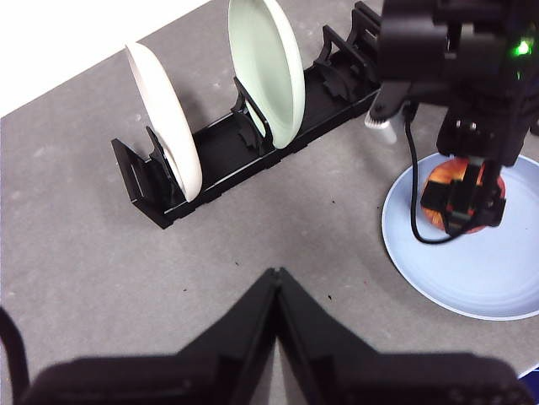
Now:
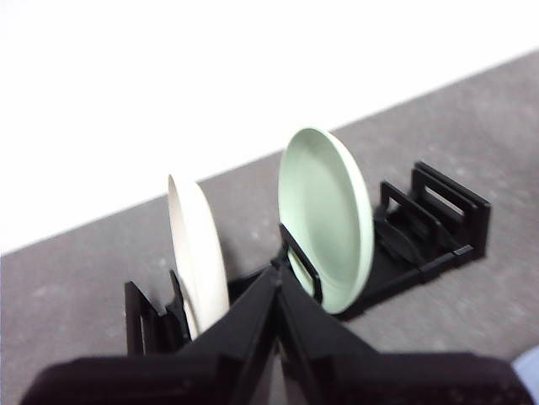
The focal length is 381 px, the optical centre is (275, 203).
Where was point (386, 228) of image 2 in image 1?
[329, 70]
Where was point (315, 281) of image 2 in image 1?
[265, 125]
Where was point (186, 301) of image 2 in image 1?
[165, 149]
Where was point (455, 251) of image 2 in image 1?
[381, 88]
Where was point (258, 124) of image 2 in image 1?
out of view
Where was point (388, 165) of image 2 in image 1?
[337, 1]
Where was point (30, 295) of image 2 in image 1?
[31, 157]
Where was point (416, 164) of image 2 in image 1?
[356, 4]
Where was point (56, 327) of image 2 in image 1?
[64, 180]
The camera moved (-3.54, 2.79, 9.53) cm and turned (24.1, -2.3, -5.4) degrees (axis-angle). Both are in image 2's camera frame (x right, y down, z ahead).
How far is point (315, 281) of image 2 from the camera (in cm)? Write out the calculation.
In image 1: (265, 125)
Lens distortion: small
Corrected for the turn = (265, 125) rotated by (-24.1, 2.3, 5.4) degrees = (280, 288)
Shift in x = 280 - 315 = -35 px
Pixels from centre = 280 - 275 = 5 px
Depth = (focal length * move right - pixels from centre * move ahead) / shift = (381 * (-3.54) - 5 * 9.53) / (-35) = (-1348.74 - 47.65) / (-35) = -1396.39 / (-35) = 39.9 cm
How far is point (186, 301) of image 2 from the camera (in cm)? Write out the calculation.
In image 1: (165, 149)
Lens distortion: small
Corrected for the turn = (165, 149) rotated by (-24.1, 2.3, 5.4) degrees = (177, 302)
Shift in x = 177 - 186 = -9 px, too small to triangulate
Depth by eye ~ 43.8 cm
